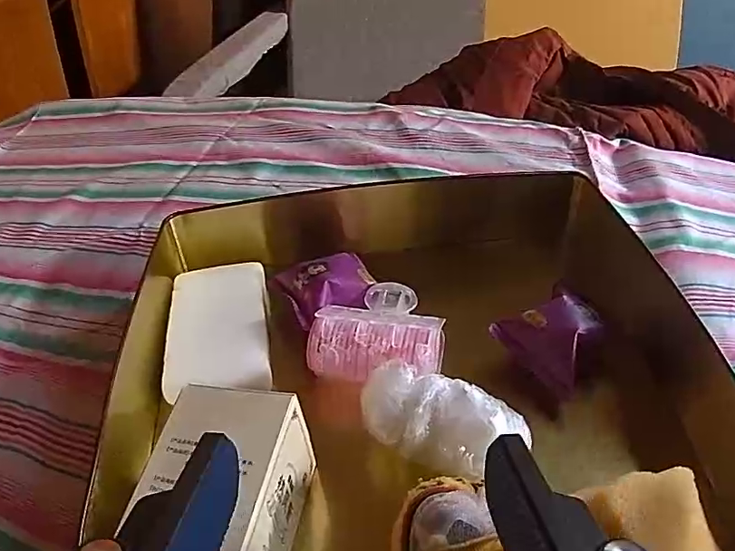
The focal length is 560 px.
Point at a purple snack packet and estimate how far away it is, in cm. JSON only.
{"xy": [334, 278], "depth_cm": 30.9}
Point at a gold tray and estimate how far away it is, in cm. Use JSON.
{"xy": [486, 246], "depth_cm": 37.2}
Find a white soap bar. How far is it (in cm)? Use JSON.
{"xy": [218, 306], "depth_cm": 31.6}
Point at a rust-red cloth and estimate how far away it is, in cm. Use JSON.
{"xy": [727, 114], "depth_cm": 56.0}
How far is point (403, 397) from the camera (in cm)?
23.3
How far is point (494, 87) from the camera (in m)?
0.612
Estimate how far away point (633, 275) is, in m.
0.294
